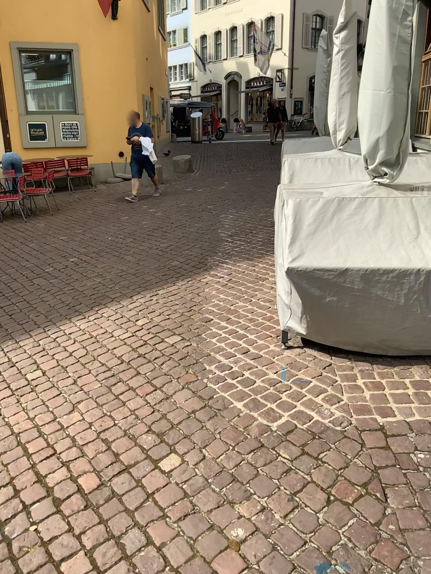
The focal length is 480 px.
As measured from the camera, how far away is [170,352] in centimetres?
304

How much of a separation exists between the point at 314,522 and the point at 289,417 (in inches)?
24.5

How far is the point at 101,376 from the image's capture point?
2.84 m

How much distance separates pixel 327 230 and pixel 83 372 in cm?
168

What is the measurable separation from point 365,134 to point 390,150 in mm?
191

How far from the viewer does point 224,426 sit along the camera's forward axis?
229 cm

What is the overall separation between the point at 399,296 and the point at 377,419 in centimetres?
69

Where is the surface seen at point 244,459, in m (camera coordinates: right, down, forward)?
(0.13, 0.77, 2.06)

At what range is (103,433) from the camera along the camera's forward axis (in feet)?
7.64

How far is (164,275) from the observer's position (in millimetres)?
4488

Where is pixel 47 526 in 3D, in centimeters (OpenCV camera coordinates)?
(-64, 95, 183)

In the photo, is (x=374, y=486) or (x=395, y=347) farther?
(x=395, y=347)

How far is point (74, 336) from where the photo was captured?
3.41 m

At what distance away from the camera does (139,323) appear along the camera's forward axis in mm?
3498

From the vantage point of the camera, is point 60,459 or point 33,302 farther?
point 33,302

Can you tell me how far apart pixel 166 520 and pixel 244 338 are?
1.46m

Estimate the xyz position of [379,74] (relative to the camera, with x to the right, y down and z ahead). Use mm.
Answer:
(945, -1187, 2740)

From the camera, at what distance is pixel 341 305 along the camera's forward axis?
2.64 metres

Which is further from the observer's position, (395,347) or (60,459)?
(395,347)

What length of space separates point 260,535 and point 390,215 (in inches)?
72.6

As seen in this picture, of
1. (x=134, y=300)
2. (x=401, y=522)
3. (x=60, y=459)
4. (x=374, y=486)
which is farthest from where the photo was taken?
(x=134, y=300)

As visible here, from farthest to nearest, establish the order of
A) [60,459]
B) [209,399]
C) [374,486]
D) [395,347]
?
[395,347]
[209,399]
[60,459]
[374,486]

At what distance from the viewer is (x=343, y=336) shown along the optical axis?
2.80m
